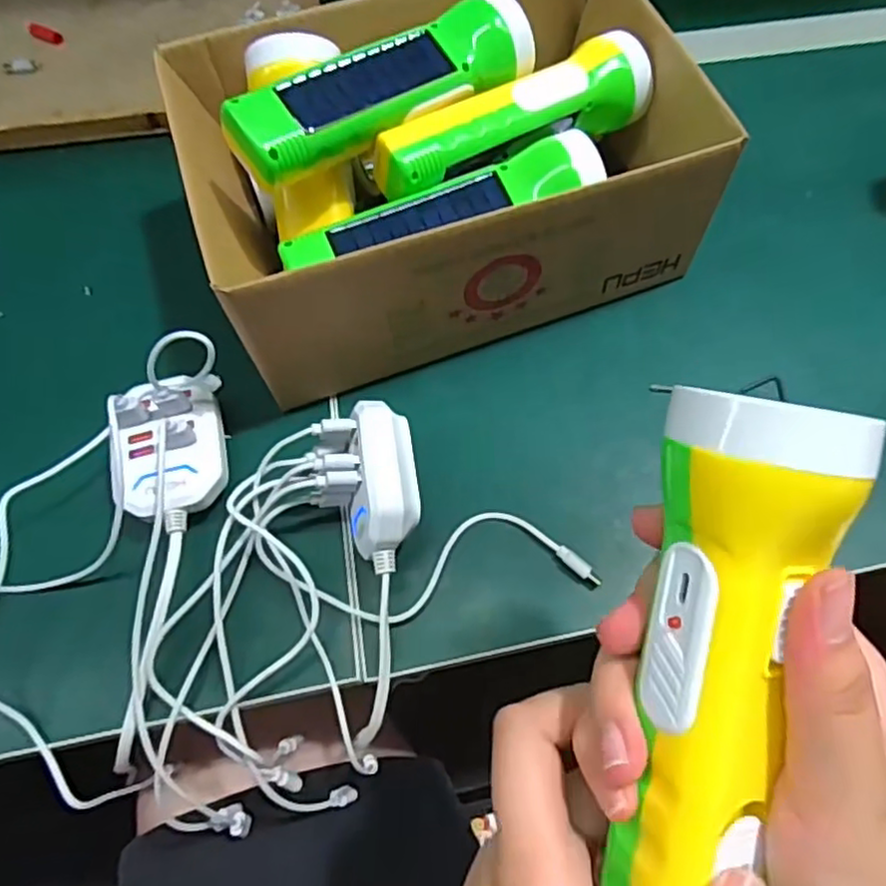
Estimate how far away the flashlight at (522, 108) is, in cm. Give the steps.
Edge pixels: (378, 187), (650, 64)
Actual size ≈ 16.5 cm
Size in pixels = √((650 − 378)² + (187 − 64)²) = 299 px
Focal length ≈ 660 px
Depth = focal length × actual size ÷ size in pixels = 660 × 16.5 ÷ 299 = 36.4 cm
